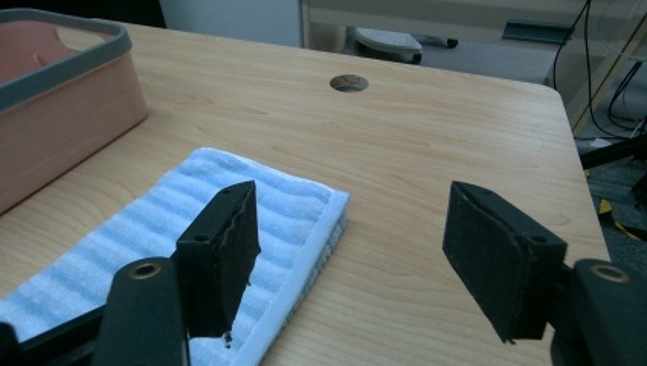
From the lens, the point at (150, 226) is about 229 mm away.
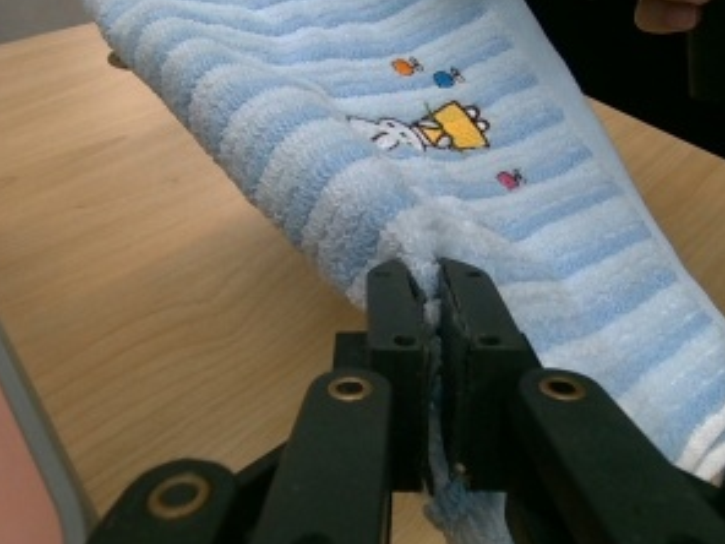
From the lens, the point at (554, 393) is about 70 mm away.
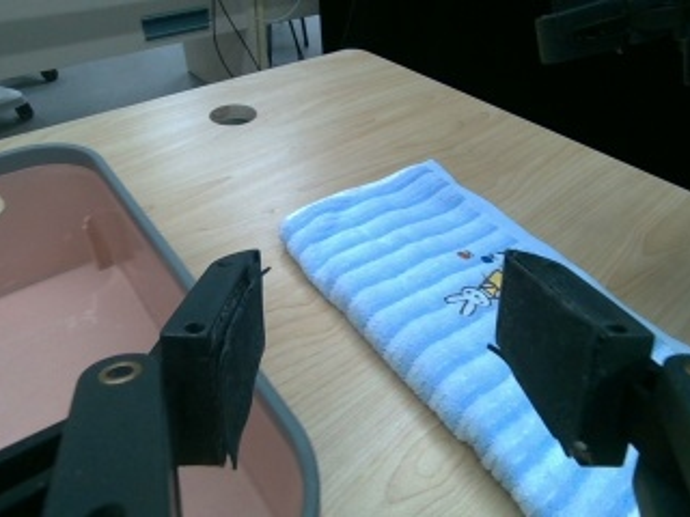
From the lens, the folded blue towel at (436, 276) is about 305 mm away.
